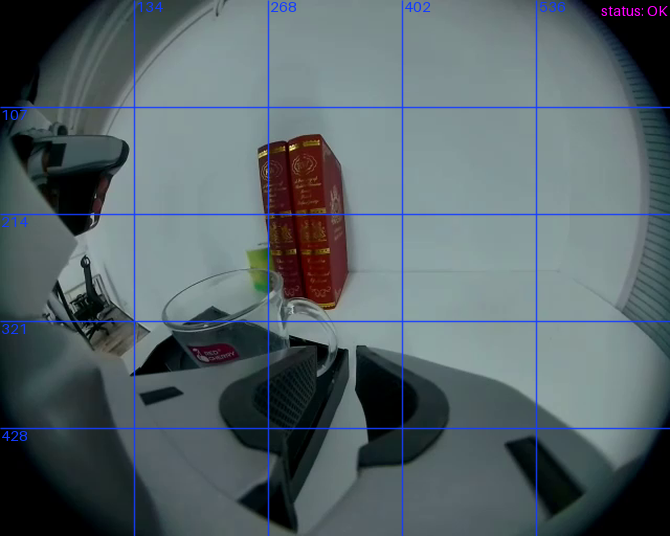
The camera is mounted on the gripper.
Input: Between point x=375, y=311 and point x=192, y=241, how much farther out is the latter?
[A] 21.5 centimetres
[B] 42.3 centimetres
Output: A
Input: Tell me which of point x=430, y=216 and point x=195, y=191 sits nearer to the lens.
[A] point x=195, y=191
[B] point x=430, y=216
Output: B
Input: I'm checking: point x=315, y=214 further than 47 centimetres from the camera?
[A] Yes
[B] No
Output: B
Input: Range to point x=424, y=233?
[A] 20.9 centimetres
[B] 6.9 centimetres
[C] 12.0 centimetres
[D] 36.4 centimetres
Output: D
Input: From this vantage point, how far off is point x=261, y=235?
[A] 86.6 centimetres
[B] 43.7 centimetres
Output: B
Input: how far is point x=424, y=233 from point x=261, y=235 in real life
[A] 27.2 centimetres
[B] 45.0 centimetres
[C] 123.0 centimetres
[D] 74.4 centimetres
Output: B
